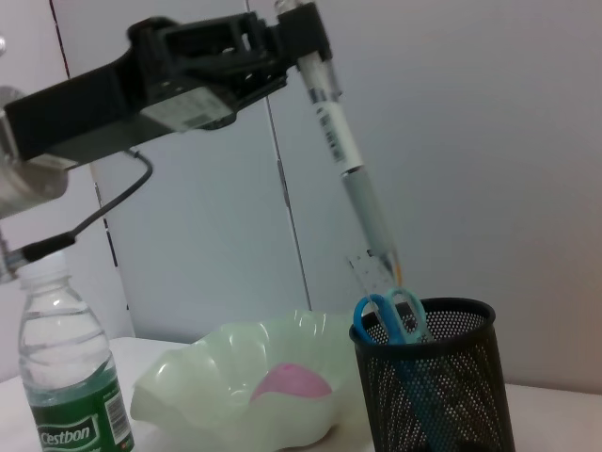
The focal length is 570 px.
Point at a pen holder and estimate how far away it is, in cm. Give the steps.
Location: (435, 378)
Edge pixels: (359, 374), (502, 374)
Apparent size = 502 - 359 = 143 px
Real size ~ 7.7 cm
Distance = focal length * real size / apparent size = 570 * 7.7 / 143 = 30.7 cm
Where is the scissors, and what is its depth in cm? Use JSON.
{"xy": [395, 315], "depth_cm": 34.3}
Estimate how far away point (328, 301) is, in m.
0.577
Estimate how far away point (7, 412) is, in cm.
62.9
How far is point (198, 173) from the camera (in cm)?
67.7
